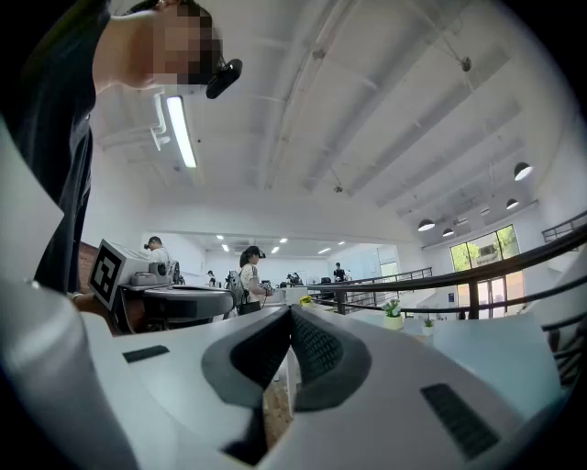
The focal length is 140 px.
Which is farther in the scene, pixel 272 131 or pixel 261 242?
pixel 261 242

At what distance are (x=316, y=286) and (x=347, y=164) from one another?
295.3 centimetres

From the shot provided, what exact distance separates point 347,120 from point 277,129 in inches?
50.95

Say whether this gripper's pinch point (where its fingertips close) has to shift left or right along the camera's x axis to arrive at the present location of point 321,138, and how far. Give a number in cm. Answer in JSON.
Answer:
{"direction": "right", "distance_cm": 56.8}

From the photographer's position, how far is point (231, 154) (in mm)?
2445

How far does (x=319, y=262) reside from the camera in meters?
6.43

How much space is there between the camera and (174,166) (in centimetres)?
226.1

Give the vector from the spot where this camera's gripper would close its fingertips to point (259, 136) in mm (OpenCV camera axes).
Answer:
(-607, -1874, 2046)

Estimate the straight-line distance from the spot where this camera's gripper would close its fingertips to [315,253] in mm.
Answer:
6131

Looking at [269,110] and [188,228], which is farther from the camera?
[188,228]

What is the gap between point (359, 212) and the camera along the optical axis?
422.2 centimetres

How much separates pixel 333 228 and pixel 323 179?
1.34m

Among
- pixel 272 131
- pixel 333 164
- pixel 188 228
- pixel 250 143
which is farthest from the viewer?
pixel 333 164

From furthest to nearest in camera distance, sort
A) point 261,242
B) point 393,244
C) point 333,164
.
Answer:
point 261,242 > point 393,244 > point 333,164

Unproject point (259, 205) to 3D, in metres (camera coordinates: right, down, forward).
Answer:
(-0.826, -0.771, 3.276)

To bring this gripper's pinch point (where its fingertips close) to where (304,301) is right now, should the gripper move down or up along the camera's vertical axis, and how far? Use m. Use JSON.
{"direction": "down", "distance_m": 0.760}

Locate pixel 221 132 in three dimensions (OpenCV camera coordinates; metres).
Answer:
(-1.267, -1.847, 1.955)

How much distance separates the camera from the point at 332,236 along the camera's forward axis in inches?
143.81

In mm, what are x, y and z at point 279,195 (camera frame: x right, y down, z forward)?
(-359, -1065, 3520)

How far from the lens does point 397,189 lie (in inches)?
149.73

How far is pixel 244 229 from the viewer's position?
3009mm

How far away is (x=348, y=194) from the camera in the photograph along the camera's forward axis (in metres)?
4.17

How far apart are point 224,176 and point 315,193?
249.8cm

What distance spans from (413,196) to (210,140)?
5.97 m

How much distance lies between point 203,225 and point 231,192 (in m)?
1.05

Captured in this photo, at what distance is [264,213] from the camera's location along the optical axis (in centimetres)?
325.5

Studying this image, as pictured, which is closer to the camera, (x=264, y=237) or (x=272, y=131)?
(x=272, y=131)
